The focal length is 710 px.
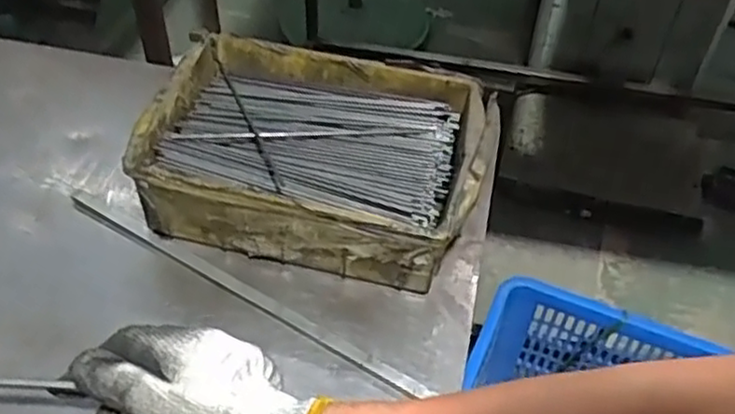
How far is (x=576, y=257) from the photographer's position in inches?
57.55

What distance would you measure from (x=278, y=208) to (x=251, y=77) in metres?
0.179

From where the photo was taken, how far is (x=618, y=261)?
1425 millimetres

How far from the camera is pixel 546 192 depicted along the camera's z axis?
1.519 meters

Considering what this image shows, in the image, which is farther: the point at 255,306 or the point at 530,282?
the point at 530,282

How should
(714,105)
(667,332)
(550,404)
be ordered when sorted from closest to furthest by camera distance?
(550,404) < (667,332) < (714,105)

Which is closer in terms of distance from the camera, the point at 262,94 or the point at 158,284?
the point at 158,284

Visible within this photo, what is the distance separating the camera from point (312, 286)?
0.529 metres

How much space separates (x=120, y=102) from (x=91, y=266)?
20.1 cm

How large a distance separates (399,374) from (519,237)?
1.057 m

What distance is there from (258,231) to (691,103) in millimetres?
1394

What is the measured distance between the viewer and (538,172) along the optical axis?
152.8 centimetres

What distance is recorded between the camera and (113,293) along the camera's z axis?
0.512 metres

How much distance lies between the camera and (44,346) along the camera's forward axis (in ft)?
1.588

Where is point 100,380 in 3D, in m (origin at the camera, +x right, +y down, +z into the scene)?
(-0.151, 0.098, 0.399)

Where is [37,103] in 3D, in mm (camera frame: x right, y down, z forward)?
(-306, -96, 654)

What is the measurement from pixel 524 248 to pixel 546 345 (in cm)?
38.0

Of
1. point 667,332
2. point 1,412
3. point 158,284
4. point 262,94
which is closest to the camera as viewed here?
point 1,412

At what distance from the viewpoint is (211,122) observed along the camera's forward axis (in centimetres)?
56.3

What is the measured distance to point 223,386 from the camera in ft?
1.288

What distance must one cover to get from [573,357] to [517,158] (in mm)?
551

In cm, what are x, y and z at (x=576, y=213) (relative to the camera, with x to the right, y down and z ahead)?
(44.6, 1.3, 150.3)

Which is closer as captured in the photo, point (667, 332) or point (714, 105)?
point (667, 332)
